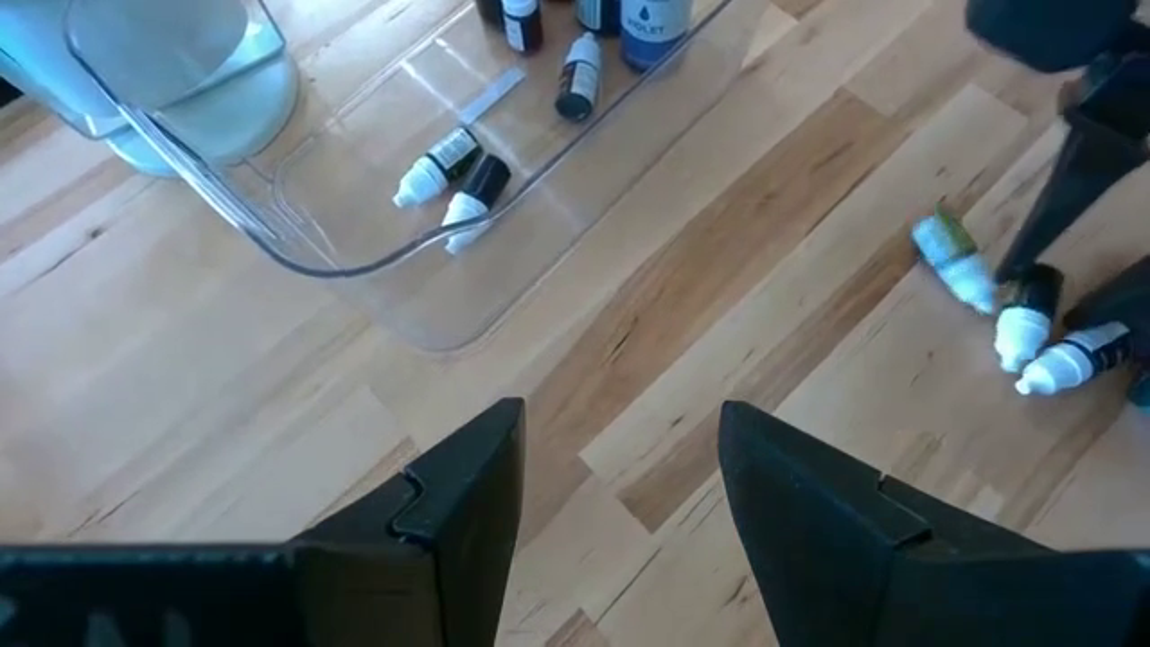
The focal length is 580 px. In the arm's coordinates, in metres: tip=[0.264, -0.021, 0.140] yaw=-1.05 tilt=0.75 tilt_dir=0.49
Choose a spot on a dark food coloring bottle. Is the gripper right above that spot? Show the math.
Dark food coloring bottle: pixel (577, 97)
Where the gripper would land: (594, 508)
Error right in the image ≈ -0.008 m
Error up in the image ≈ 0.197 m
Image right, in the arm's axes = (cos(yaw), sin(yaw)) = (cos(-1.05), sin(-1.05)) = (0.498, -0.867)
Image up, in the arm's axes = (-sin(yaw), cos(yaw)) = (0.867, 0.498)
Move = error right · image right + error up · image up = -0.008 · (0.498, -0.867) + 0.197 · (0.867, 0.498) = (0.167, 0.105) m
Target = tip + move = (0.264, -0.021) + (0.167, 0.105) = (0.431, 0.084) m
Length of the move = √(0.167² + 0.105²) = 0.197 m
Lined up (within 0.02 m)? 0.197 ≥ 0.02, so no
